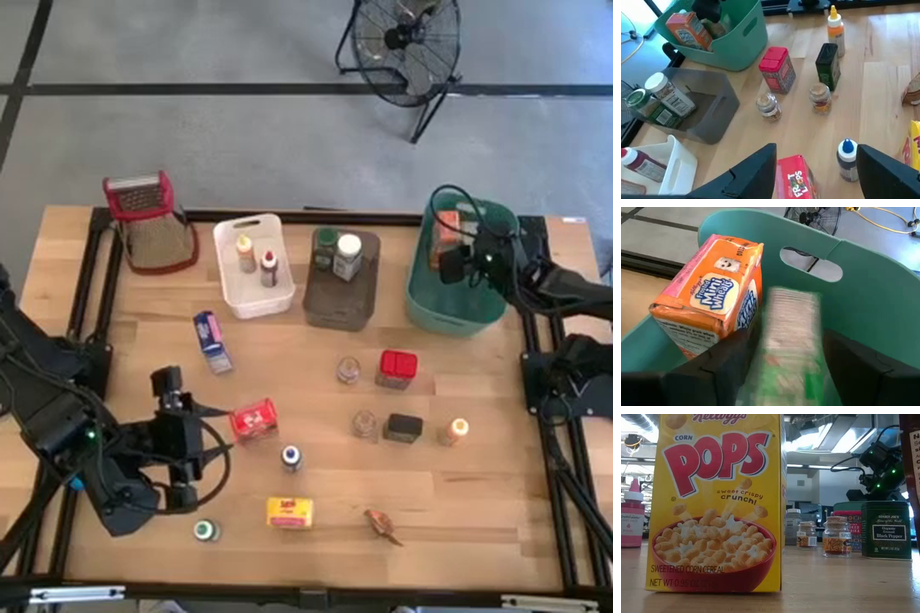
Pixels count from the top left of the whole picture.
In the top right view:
<question>Could you tell me the side and height adjustment to line the gripper up with the blue-capped bottle at (847,159) in centimeters? Positive means right and down.</question>
<answer>+5.8, +9.8</answer>
<question>Distance from the end of the fingers to the small red box at (798,194), please. Answer in centimeters.</question>
<answer>15.2</answer>
<question>Going 30 cm along the direction the fingers point: short of the blue-capped bottle at (847,159) still?</question>
<answer>No.</answer>
